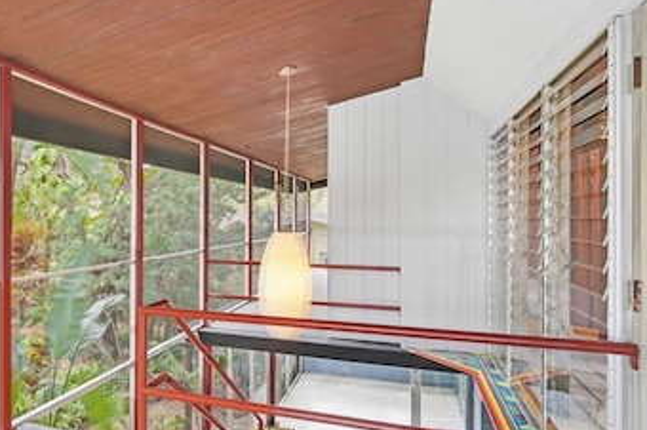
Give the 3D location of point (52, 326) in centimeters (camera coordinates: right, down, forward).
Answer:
(-251, 103, 408)

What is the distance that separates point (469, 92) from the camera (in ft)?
16.3

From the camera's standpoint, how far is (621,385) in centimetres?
201

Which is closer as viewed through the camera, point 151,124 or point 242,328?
point 151,124

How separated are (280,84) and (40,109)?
214cm

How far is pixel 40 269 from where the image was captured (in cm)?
559

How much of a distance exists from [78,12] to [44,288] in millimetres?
4532

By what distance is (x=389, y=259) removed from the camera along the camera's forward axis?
19.4ft

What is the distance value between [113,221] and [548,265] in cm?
583

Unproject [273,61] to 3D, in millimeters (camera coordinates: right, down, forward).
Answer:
(-437, -1204, 3836)

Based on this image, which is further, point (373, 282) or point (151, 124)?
point (373, 282)

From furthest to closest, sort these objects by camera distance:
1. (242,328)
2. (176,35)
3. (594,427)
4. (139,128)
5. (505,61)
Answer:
1. (242,328)
2. (139,128)
3. (505,61)
4. (176,35)
5. (594,427)

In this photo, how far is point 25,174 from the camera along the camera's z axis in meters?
5.24

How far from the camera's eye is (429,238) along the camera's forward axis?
5.73m

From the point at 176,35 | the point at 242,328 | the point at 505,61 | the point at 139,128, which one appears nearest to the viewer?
the point at 176,35

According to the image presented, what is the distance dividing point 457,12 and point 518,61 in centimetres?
50

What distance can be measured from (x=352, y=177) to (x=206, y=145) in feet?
6.23

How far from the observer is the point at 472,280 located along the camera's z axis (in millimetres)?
5564

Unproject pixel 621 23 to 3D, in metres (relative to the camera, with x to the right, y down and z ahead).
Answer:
(1.02, -0.69, 2.02)

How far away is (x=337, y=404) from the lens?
744 cm

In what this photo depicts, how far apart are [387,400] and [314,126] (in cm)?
405

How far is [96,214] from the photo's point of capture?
258 inches

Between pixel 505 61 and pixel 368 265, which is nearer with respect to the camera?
pixel 505 61
